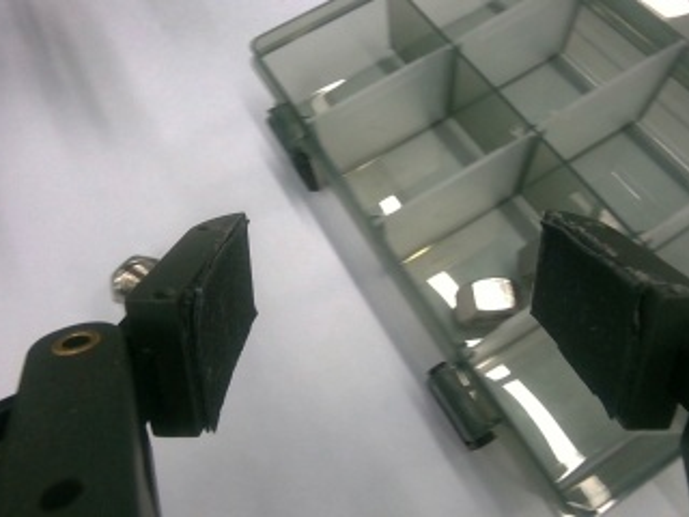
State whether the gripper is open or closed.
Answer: Open
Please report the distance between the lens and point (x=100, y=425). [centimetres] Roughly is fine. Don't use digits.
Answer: six centimetres
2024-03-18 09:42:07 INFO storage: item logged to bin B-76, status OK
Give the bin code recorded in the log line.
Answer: B-76
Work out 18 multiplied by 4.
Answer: 72
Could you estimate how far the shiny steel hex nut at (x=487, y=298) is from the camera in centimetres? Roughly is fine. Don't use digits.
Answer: sixteen centimetres
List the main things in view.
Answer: Gripper fingers, clear compartment box, shiny metal nuts, white surface
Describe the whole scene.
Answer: Two black gripper fingers reach into view over a white surface. A clear plastic box divided into compartments sits at the right, with a shiny metal nut inside one of them. Another shiny metal piece lies on the surface at the left, partly hidden by a finger.
